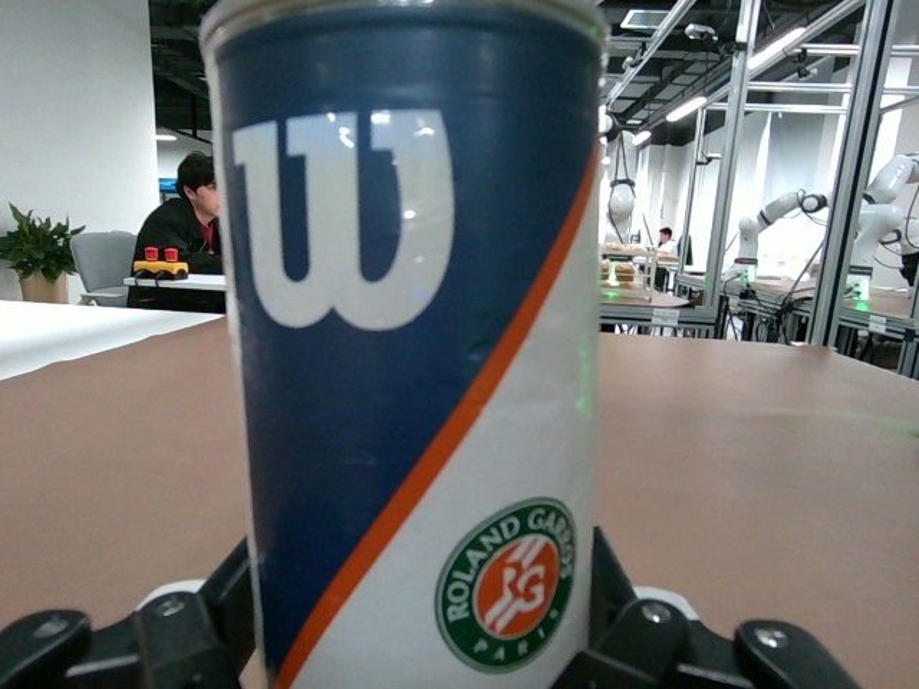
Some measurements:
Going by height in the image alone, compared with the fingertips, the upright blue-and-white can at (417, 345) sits higher.
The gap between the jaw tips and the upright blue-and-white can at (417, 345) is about 10.4 cm.
